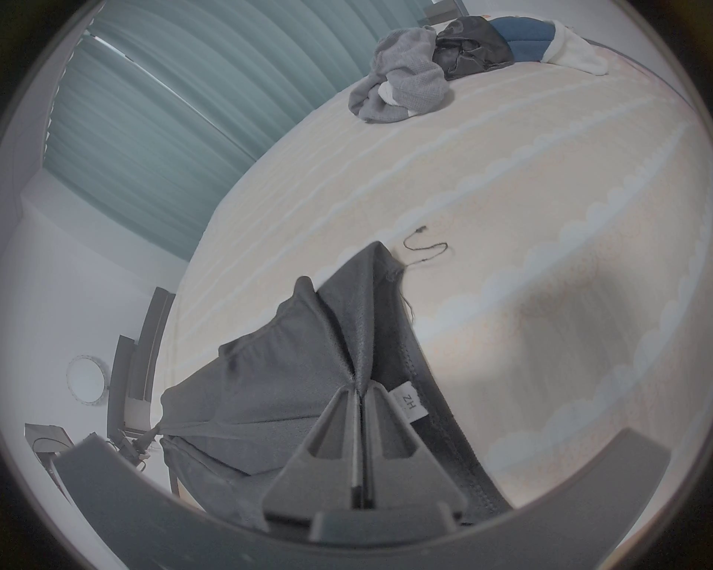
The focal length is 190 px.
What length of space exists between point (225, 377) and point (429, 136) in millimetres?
357

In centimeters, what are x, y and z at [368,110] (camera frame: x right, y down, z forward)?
(2.2, -28.8, 24.7)

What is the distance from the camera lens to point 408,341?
0.102 meters

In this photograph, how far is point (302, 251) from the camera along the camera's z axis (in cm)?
20.3

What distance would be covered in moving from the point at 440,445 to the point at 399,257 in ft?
0.378

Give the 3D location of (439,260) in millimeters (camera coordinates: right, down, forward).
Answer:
(53, -16, 115)

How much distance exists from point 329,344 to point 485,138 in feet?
0.733

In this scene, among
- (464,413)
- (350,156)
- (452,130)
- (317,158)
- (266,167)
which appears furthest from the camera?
(266,167)

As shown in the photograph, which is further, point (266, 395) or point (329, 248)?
point (329, 248)

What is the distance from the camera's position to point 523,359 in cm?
7.0

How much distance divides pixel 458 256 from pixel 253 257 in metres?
0.283

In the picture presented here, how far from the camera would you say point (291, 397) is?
0.123 metres

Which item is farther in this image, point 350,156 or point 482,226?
point 350,156

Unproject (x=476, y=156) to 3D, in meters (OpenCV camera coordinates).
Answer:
(0.104, -0.111, 0.128)

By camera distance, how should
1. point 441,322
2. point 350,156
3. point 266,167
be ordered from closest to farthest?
point 441,322
point 350,156
point 266,167

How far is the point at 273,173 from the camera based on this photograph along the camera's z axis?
1.615ft

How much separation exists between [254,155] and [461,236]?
165.0 cm

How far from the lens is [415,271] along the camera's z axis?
0.121 metres

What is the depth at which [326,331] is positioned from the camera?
12.2cm

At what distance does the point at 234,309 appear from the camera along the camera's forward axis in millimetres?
249

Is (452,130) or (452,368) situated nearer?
(452,368)

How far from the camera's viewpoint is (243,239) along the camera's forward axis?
35.5 centimetres

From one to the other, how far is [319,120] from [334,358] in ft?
2.516
